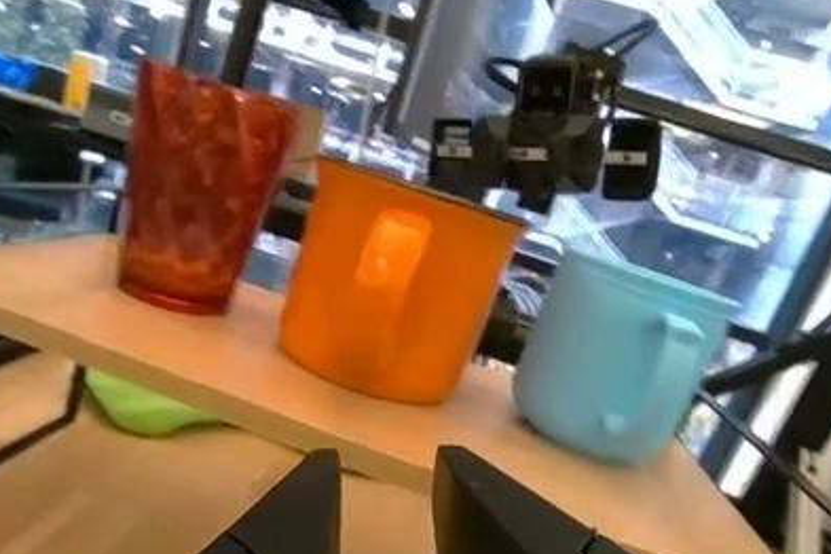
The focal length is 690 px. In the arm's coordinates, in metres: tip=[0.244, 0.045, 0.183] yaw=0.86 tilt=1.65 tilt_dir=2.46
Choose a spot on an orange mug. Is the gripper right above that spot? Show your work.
Orange mug: at (407, 250)
Where the gripper would land: below the image
Offset right in the image ≈ 0.017 m
Offset up in the image ≈ 0.195 m
Image right, in the arm's axes = (cos(yaw), sin(yaw)) = (cos(0.86), sin(0.86)) = (0.652, 0.758)
Image up, in the arm's axes = (-sin(yaw), cos(yaw)) = (-0.758, 0.652)
Move = offset right × image right + offset up × image up = 0.017 × (0.652, 0.758) + 0.195 × (-0.758, 0.652) = (-0.137, 0.140) m
Target = tip + move = (0.244, 0.045) + (-0.137, 0.140) = (0.107, 0.185) m
Distance to move = √((-0.137)² + 0.140²) = 0.196 m
Lined up (within 0.02 m)? 0.196 ≥ 0.02, so no
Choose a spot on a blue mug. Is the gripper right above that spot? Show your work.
Blue mug: at (626, 337)
Where the gripper would land: below the image
Offset right in the image ≈ 0.125 m
Offset up in the image ≈ 0.197 m
Image right, in the arm's axes = (cos(yaw), sin(yaw)) = (cos(0.86), sin(0.86)) = (0.652, 0.758)
Image up, in the arm's axes = (-sin(yaw), cos(yaw)) = (-0.758, 0.652)
Move = offset right × image right + offset up × image up = 0.125 × (0.652, 0.758) + 0.197 × (-0.758, 0.652) = (-0.068, 0.223) m
Target = tip + move = (0.244, 0.045) + (-0.068, 0.223) = (0.176, 0.268) m
Distance to move = √((-0.068)² + 0.223²) = 0.233 m
Lined up (within 0.02 m)? 0.233 ≥ 0.02, so no
